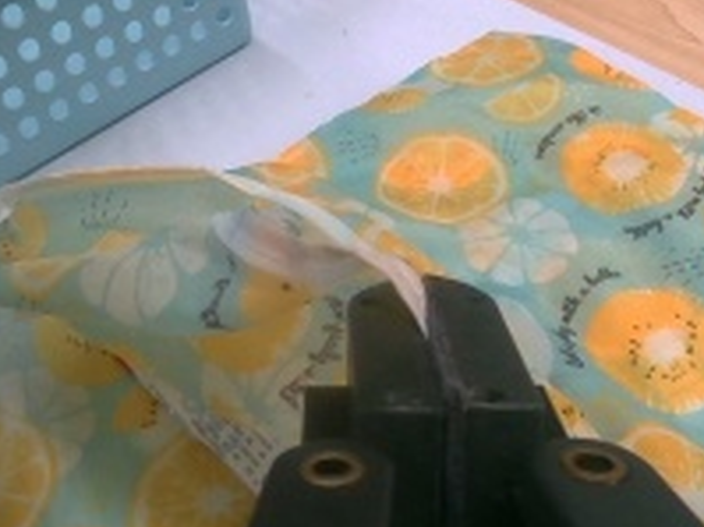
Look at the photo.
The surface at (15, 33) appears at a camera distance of 30.2 cm.
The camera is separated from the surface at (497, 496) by 8.1 cm.
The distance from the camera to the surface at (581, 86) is 32.2 cm.
